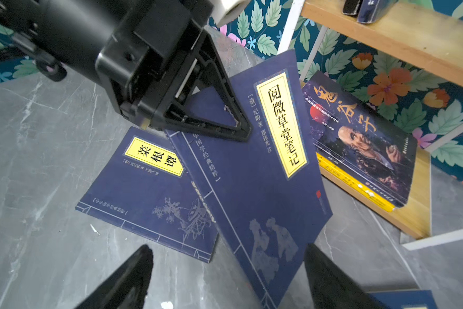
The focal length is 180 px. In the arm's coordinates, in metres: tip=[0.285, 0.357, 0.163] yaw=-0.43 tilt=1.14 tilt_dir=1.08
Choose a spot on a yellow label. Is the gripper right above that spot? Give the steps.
Yellow label: pixel (286, 139)
Where the gripper would land: (207, 278)
Offset right in the image: about 0.067 m
Offset up in the image: about 0.102 m
Image right, in the arm's axes = (cos(yaw), sin(yaw)) = (cos(-0.43), sin(-0.43)) = (0.909, -0.417)
Image up, in the arm's axes = (-sin(yaw), cos(yaw)) = (0.417, 0.909)
Move = offset right * image right + offset up * image up = 0.067 * (0.909, -0.417) + 0.102 * (0.417, 0.909) = (0.103, 0.065) m
Goal = tip + move = (0.285, 0.357) + (0.103, 0.065) = (0.388, 0.422) m
Length of the move = sqrt(0.103^2 + 0.065^2) = 0.122 m
Lined up (within 0.02 m)? 0.122 >= 0.02, so no
